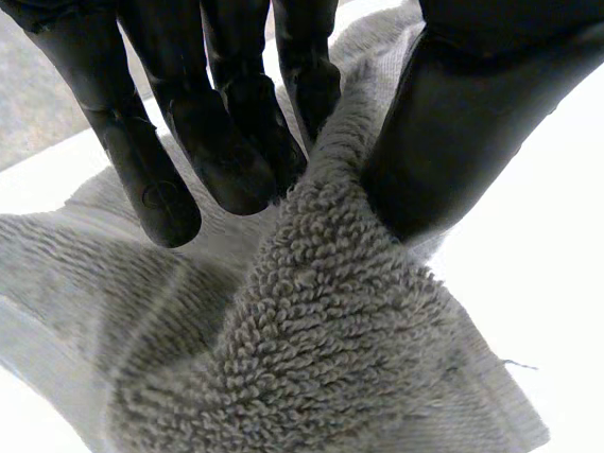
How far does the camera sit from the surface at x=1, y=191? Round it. 53cm
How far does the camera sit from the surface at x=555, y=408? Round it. 20cm
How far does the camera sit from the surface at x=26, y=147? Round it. 61cm
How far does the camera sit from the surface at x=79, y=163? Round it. 54cm
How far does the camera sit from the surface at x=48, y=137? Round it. 63cm
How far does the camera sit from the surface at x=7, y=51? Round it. 57cm
